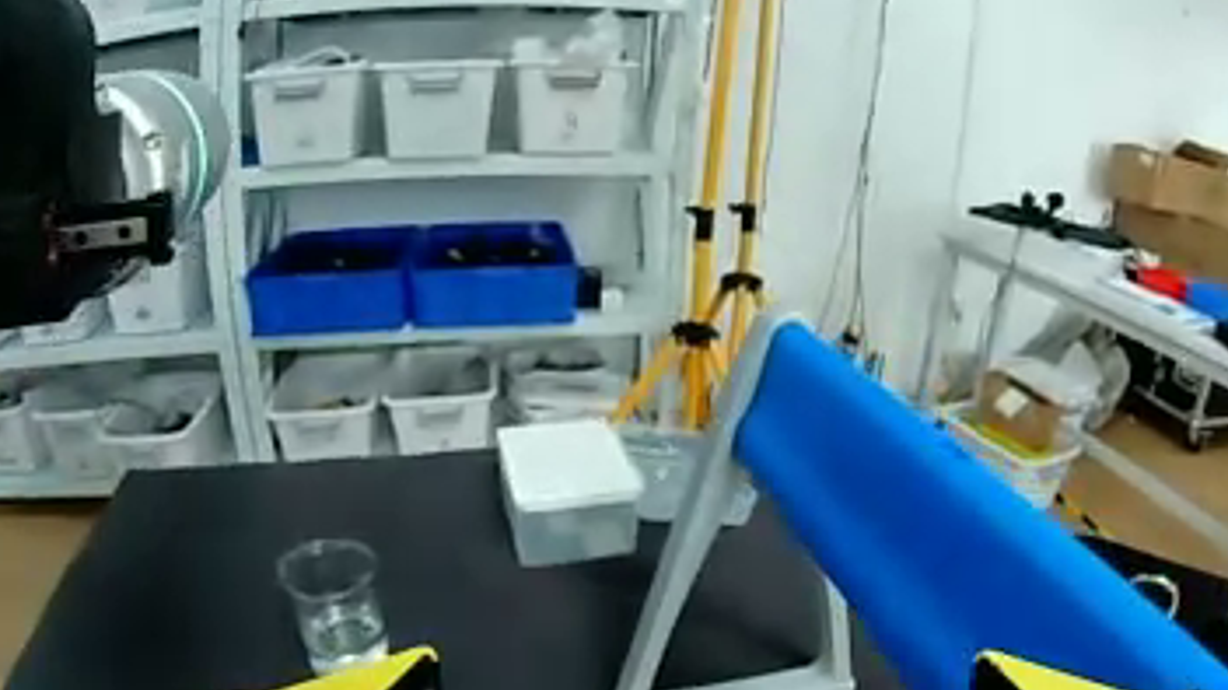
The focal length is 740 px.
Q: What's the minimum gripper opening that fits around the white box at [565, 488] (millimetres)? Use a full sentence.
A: The physical width of the white box at [565, 488] comes out to 111 mm.
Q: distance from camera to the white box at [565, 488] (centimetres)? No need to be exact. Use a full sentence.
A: From the viewpoint of this photo, the white box at [565, 488] is 58 cm away.
